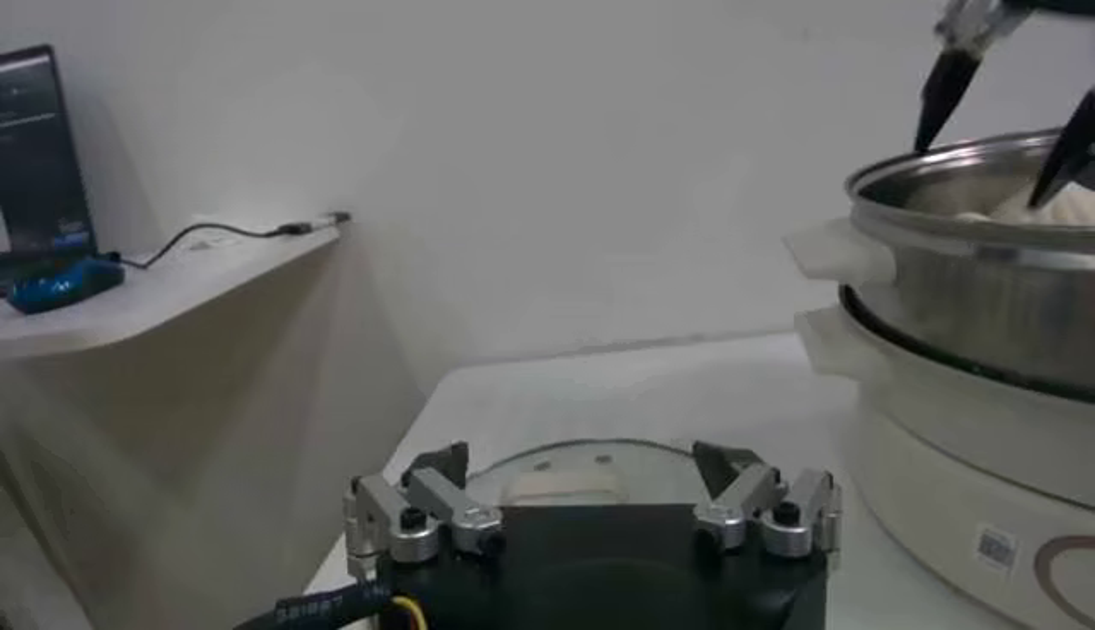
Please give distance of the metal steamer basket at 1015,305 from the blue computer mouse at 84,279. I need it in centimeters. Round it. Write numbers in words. Sixty-five centimetres.
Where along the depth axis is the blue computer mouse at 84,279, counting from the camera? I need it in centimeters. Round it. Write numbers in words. Forty-eight centimetres.
